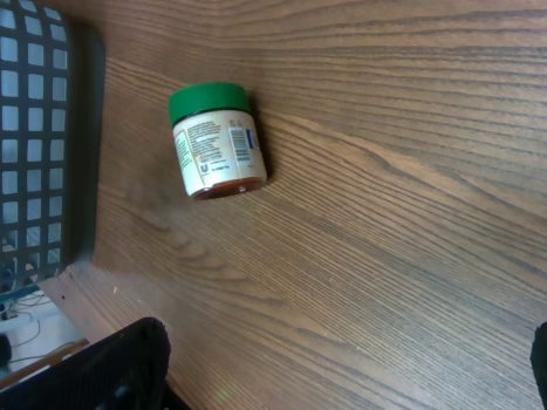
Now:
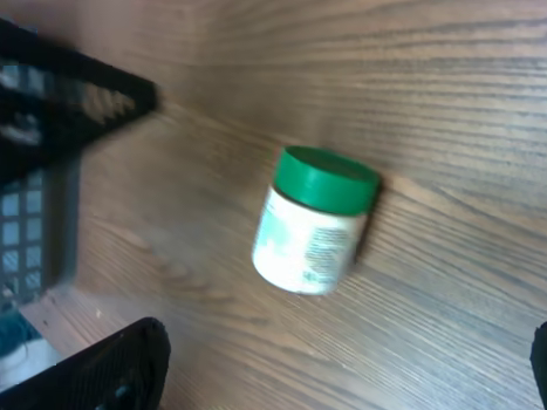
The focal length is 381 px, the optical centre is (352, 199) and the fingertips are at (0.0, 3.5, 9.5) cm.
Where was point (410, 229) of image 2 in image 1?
[428, 215]
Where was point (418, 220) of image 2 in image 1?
[436, 207]
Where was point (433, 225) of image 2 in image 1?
[452, 212]
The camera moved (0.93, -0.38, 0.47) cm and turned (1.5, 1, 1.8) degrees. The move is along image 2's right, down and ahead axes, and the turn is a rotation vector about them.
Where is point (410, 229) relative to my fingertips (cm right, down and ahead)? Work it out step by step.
Match in image 1: (428, 215)
Lens distortion: small
With the camera's turn undone = (428, 215) rotated by (-1.5, -1, -1.8) degrees = (422, 223)
Parallax in x = 422 - 410 = 12 px
Pixels from centre = 422 - 352 = 70 px
Depth = (focal length × move right - pixels from centre × move ahead) / parallax = (381 × 0.93 - 70 × 0.47) / 12 = (354.33 - 32.9) / 12 = 321.43 / 12 = 26.8 cm
Right of the camera = (x - centre x) × depth / focal length = (410 - 352) × 26.8 / 381 = 4.1 cm
Down from the camera = (y - centre y) × depth / focal length = (229 - 199) × 26.8 / 381 = 2.1 cm
From the fingertips = (right, down, depth) - fingertips = (4.1, 2.1, 26.8) - (0.0, 3.5, 9.5) = (4.1, -1.4, 17.3) cm
Between the fingers? no
